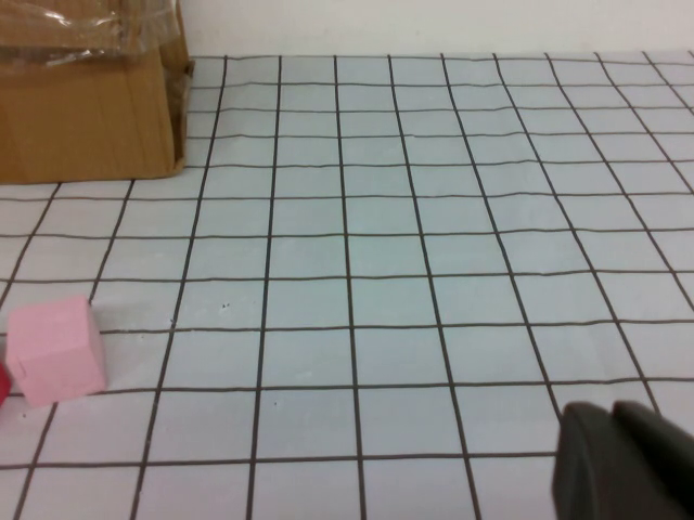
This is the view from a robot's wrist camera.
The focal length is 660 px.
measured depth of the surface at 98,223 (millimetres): 424
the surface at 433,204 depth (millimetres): 454
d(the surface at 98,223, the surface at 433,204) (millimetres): 222
